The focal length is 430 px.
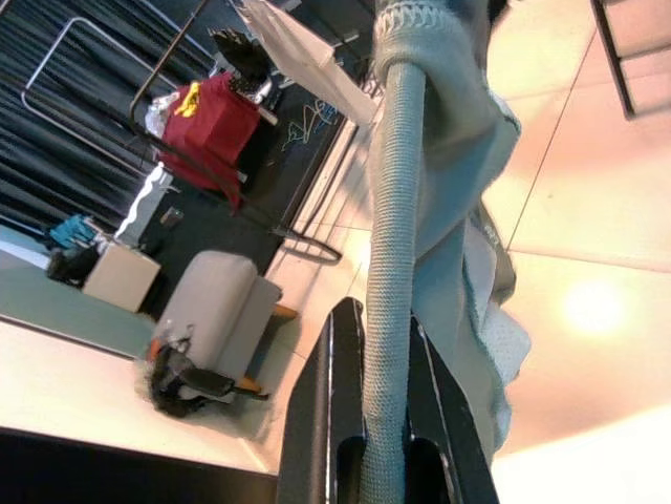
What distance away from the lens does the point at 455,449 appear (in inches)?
2.55

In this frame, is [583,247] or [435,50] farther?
[583,247]

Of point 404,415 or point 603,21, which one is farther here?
point 603,21

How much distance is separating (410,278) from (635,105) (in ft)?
4.301

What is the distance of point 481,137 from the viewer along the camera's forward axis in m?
0.105

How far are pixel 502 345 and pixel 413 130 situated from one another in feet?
0.376

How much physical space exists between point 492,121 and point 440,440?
0.074 metres

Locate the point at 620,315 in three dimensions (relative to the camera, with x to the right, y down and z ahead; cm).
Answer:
(59.8, 13.7, 89.8)

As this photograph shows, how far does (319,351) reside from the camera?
0.266 ft

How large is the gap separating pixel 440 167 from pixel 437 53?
0.031 m

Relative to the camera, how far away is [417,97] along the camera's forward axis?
3.18 inches

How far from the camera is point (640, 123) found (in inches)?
41.39

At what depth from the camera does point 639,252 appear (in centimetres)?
92.4

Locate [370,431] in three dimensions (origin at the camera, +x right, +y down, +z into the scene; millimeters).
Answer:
(5, 28, 67)

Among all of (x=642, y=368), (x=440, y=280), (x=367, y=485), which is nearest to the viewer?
(x=367, y=485)

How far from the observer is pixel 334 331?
0.272ft

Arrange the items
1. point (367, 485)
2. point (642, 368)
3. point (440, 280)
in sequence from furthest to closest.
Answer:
point (642, 368) → point (440, 280) → point (367, 485)

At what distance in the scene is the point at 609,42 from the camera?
3.374ft

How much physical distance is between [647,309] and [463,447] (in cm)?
101.5

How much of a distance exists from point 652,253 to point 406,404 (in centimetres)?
106.5

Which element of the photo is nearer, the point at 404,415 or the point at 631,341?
the point at 404,415

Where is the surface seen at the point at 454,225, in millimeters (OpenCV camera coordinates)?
(32, -7, 116)

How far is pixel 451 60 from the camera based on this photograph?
84mm
